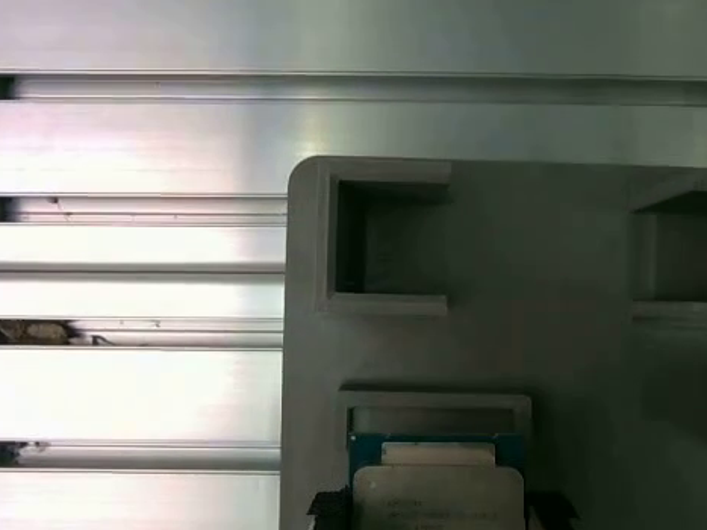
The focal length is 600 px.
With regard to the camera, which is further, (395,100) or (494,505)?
(395,100)

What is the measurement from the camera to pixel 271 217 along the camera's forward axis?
0.198 metres

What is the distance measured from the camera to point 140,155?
0.200 m

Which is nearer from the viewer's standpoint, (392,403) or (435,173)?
(435,173)

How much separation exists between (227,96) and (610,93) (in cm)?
12.5

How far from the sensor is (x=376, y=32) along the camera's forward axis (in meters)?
0.195

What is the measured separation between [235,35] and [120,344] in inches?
4.21

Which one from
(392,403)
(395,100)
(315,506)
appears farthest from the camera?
(395,100)

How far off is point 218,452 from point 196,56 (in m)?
0.128

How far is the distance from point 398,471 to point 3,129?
0.548ft

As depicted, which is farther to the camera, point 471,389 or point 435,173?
point 471,389

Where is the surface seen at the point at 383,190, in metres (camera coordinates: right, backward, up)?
(0.008, -0.161, 0.020)

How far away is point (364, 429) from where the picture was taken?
0.174 meters

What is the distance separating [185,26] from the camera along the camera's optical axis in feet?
0.656

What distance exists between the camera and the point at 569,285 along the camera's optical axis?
18.1 centimetres

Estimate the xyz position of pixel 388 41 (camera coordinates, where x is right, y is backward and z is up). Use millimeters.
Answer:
(11, -195, 72)

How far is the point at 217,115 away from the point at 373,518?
0.432 feet

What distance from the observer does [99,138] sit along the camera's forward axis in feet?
0.660

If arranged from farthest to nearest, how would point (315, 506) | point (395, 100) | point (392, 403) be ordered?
point (395, 100) → point (392, 403) → point (315, 506)

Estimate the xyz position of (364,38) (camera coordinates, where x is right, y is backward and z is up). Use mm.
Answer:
(4, -195, 73)

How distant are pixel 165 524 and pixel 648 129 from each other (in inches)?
7.95

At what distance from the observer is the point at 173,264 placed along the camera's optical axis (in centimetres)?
19.9

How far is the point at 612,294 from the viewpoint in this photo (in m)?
0.180
